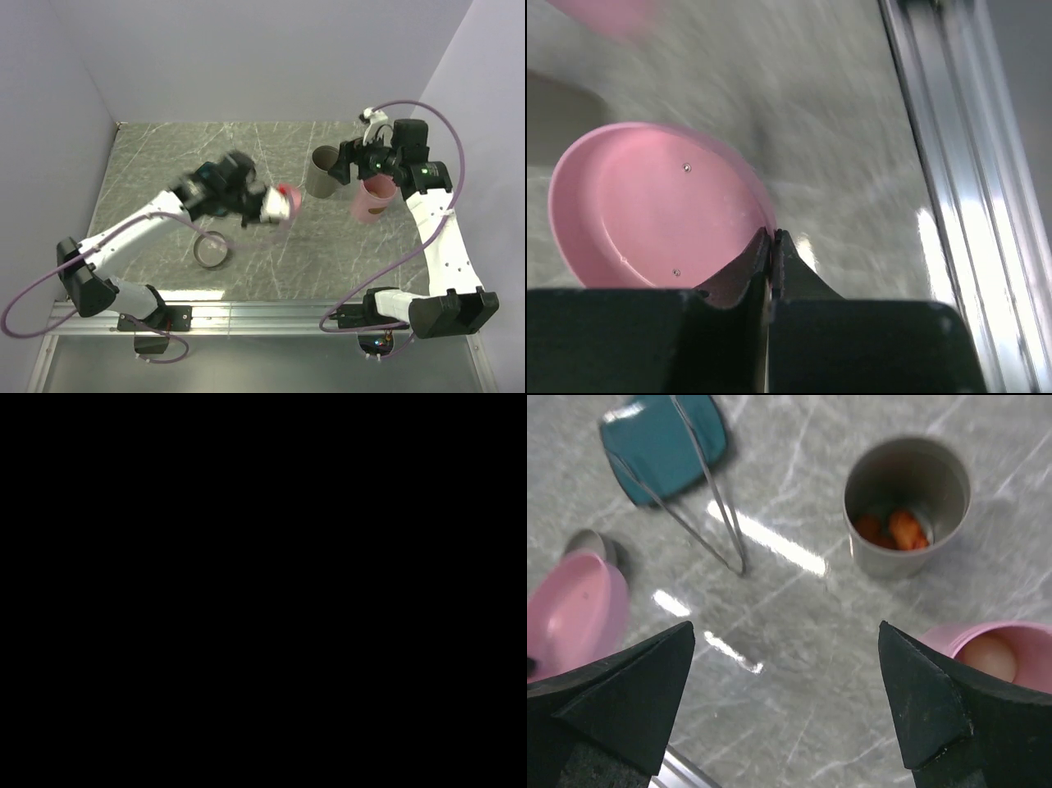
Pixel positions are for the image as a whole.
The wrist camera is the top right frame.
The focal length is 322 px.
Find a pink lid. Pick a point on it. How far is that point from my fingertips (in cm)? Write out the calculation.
Where the fingertips would meet: pixel (775, 237), depth ~ 14.9 cm
Pink lid: pixel (649, 213), depth ~ 16.5 cm
Ahead = object depth - fingertip depth = 16.5 - 14.9 = 1.6 cm
Right of the fingertips ~ -6.5 cm
Down from the fingertips ~ -1.0 cm
Distance = sqrt(ahead**2 + right**2 + down**2) = sqrt(1.6**2 + (-6.5)**2 + (-1.0)**2) = 6.8 cm
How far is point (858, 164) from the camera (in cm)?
35.4
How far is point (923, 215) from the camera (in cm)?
34.2
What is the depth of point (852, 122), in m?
0.356
